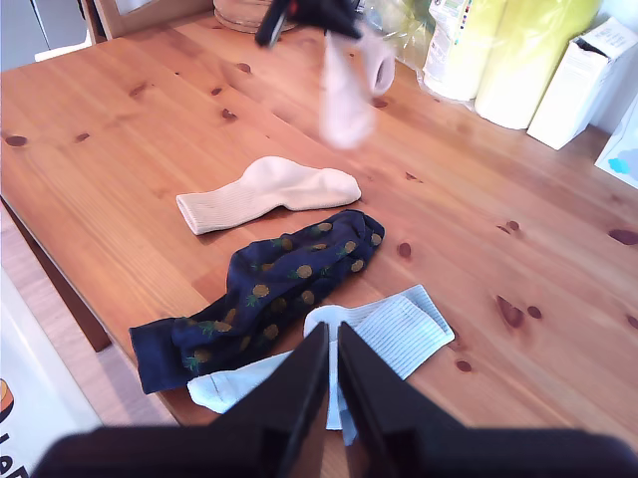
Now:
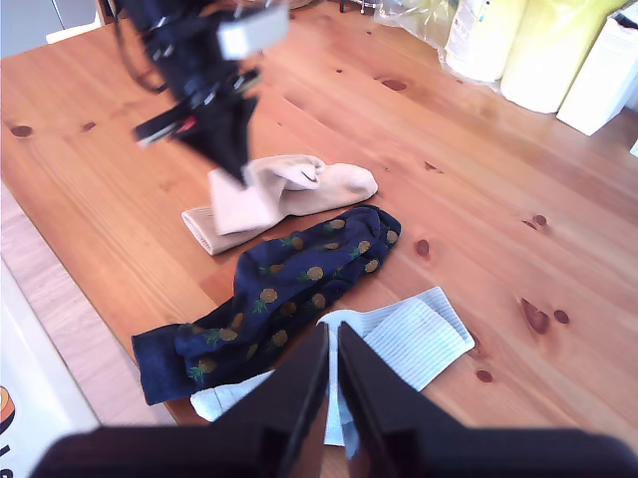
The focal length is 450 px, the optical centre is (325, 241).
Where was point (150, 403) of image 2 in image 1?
[146, 392]
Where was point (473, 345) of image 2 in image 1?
[452, 337]
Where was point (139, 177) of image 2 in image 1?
[132, 185]
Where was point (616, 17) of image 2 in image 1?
[577, 41]
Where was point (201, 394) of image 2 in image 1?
[198, 380]
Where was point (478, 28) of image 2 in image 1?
[453, 51]
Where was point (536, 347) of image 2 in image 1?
[511, 339]
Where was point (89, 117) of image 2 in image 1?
[82, 128]
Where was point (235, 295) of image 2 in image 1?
[228, 292]
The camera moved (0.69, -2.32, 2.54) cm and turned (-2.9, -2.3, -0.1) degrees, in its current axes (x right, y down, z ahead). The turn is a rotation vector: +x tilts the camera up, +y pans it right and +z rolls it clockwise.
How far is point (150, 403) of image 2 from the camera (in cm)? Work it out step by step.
Match in image 1: (146, 392)
Lens distortion: small
Corrected for the turn = (146, 392) rotated by (2.9, 2.3, 0.1) degrees = (169, 365)
Disparity in y = 365 - 403 = -38 px
Pixels from centre = 365 - 241 = 124 px
Depth = (focal length · move down - pixels from centre · move ahead) / disparity = (450 · (-2.32) - 124 · 2.54) / (-38) = (-1044 - 314.96) / (-38) = -1358.96 / (-38) = 35.8 cm
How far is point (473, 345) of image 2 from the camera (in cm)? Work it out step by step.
Match in image 1: (452, 337)
Lens distortion: small
Corrected for the turn = (452, 337) rotated by (2.9, 2.3, 0.1) degrees = (470, 315)
Disparity in y = 315 - 345 = -30 px
Pixels from centre = 315 - 241 = 74 px
Depth = (focal length · move down - pixels from centre · move ahead) / disparity = (450 · (-2.32) - 74 · 2.54) / (-30) = (-1044 - 187.96) / (-30) = -1231.96 / (-30) = 41.1 cm
